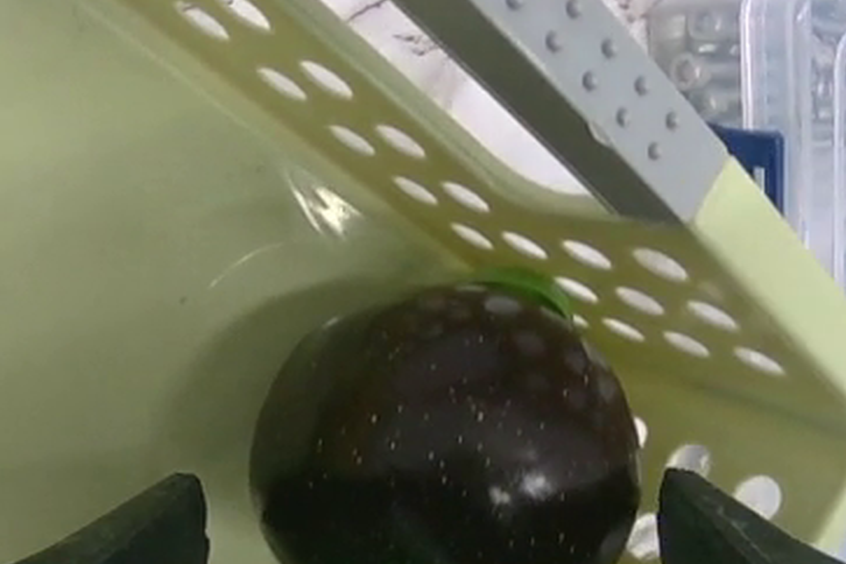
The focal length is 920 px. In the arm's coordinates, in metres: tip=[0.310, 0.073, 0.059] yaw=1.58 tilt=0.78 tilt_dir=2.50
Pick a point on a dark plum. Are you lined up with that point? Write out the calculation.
Dark plum: pixel (443, 469)
Where the gripper would land if lowered straight down: (430, 496)
Offset right in the picture ≈ -0.004 m
Offset up in the picture ≈ 0.010 m
Picture right, in the arm's axes = (cos(yaw), sin(yaw)) = (cos(1.58), sin(1.58)) = (-0.009, 1.000)
Picture up, in the arm's axes = (-sin(yaw), cos(yaw)) = (-1.000, -0.009)
Move = offset right × picture right + offset up × picture up = -0.004 × (-0.009, 1.000) + 0.010 × (-1.000, -0.009) = (-0.010, -0.004) m
Target = tip + move = (0.310, 0.073) + (-0.010, -0.004) = (0.300, 0.069) m
Distance to move = √((-0.010)² + (-0.004)²) = 0.011 m
Lined up (within 0.02 m)? 0.011 < 0.02, so yes
